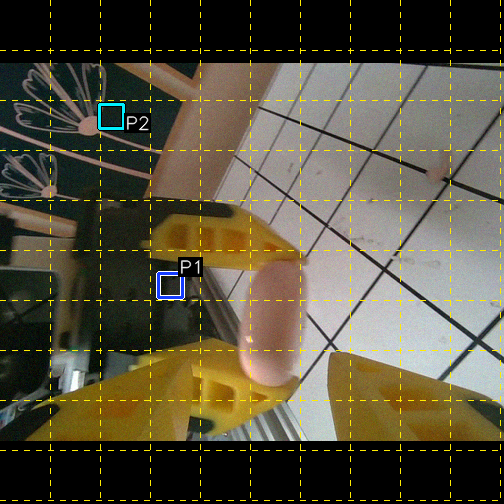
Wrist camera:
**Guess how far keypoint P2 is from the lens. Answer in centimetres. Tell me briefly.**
Looks like 56.4 cm.

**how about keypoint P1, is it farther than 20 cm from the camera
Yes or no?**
no

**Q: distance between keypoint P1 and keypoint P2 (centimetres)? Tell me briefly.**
52.4 cm

